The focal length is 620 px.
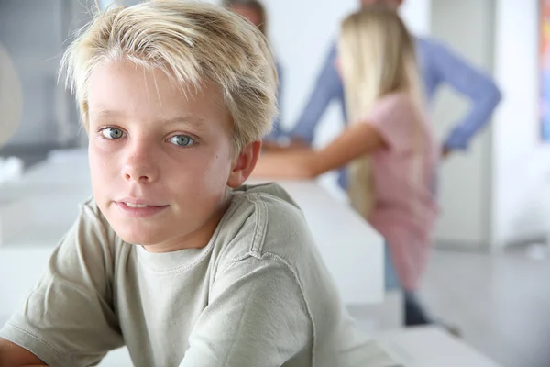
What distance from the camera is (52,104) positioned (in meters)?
1.30

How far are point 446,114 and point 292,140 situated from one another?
1954 millimetres

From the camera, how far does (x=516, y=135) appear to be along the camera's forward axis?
132 inches

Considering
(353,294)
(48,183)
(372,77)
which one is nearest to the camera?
(353,294)

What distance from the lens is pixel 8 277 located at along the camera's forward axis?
0.76 metres

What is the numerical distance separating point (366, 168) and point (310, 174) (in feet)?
0.89

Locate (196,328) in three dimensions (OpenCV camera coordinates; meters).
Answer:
(-0.06, 0.11, 0.49)

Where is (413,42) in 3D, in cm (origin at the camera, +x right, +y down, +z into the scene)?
(34, -34, 151)

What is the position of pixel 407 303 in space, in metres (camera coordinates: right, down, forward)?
(0.33, 0.30, 1.55)

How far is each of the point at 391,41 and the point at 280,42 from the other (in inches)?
63.8

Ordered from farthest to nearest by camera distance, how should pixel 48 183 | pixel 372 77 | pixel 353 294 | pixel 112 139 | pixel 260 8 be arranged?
pixel 260 8 → pixel 372 77 → pixel 48 183 → pixel 353 294 → pixel 112 139

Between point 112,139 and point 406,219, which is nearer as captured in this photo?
point 112,139

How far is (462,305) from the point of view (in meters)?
2.46

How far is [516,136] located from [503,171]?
0.20 m

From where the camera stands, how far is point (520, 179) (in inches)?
133

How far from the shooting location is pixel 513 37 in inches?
130

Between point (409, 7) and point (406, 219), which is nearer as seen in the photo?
point (406, 219)

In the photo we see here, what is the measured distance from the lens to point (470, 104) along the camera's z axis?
11.0ft

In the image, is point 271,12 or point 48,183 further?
point 271,12

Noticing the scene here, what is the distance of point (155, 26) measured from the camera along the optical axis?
19.3 inches

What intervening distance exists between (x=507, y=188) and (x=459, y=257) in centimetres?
49

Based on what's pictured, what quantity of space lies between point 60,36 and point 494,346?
1.60 metres

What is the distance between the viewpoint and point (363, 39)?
57.9 inches
